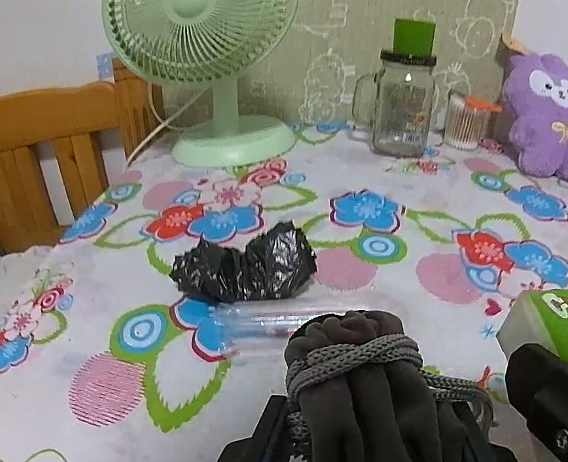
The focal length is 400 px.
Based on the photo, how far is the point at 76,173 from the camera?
704 mm

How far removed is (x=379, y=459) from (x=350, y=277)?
0.767 ft

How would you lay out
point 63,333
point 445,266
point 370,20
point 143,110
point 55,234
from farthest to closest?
point 55,234 → point 143,110 → point 370,20 → point 445,266 → point 63,333

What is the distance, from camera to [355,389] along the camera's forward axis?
9.1 cm

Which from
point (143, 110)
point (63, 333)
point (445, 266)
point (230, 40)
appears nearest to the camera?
point (63, 333)

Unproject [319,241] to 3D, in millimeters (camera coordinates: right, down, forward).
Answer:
(31, 9, 355)

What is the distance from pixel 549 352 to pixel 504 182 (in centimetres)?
44.7

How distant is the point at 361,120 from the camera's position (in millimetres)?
637

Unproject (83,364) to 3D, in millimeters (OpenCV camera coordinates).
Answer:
(-145, 84, 248)

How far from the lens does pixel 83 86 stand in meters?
0.62

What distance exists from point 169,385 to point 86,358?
0.241ft

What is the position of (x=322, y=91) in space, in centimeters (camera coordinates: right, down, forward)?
(5.4, -22.8, 62.6)

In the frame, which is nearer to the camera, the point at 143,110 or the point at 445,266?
the point at 445,266

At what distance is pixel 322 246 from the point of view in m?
0.35

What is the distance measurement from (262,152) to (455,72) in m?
0.34

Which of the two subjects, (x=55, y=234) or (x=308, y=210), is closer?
(x=308, y=210)

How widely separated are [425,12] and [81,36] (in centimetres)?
57.1

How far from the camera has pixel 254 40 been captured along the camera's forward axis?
0.41 meters

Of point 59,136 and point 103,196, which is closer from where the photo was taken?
point 103,196

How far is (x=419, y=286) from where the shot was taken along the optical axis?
0.30 meters

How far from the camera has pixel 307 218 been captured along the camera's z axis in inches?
15.24

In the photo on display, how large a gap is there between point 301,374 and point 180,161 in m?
0.48

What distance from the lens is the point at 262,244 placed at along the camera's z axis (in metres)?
0.28
